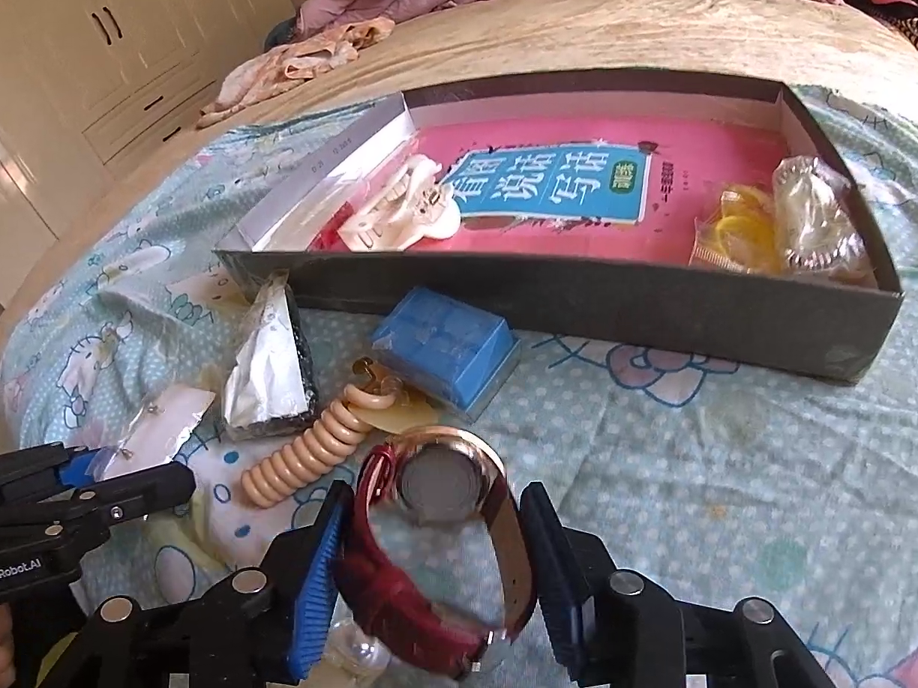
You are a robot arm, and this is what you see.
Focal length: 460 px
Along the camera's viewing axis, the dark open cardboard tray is 6 inches out.
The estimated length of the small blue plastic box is 2 inches.
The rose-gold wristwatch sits 5 inches from the camera.
